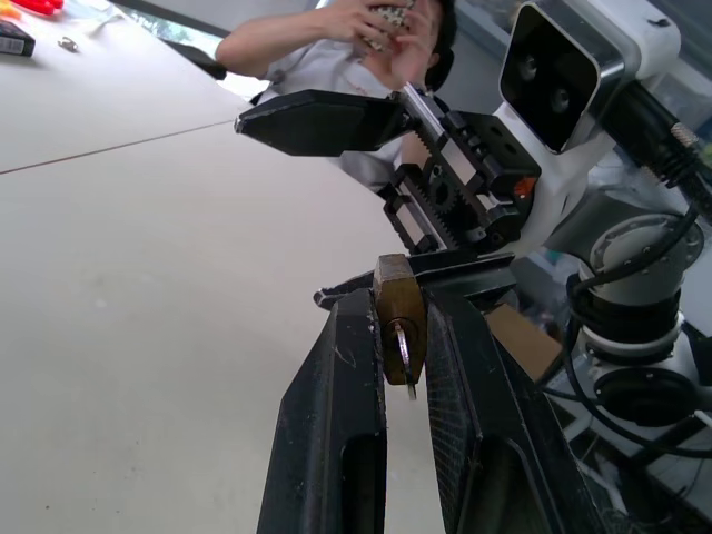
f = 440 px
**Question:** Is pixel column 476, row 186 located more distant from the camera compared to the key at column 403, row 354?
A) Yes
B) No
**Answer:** A

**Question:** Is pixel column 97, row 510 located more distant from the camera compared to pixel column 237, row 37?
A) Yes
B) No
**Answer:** B

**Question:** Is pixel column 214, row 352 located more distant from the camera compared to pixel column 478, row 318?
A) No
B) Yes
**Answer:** B

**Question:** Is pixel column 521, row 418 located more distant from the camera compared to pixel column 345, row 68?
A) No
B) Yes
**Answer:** A

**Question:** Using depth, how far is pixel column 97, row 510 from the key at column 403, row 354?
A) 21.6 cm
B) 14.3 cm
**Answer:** B

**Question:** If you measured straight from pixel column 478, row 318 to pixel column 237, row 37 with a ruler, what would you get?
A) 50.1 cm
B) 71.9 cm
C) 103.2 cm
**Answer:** C

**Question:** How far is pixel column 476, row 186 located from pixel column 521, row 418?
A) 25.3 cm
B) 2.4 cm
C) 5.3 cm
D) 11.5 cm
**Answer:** D

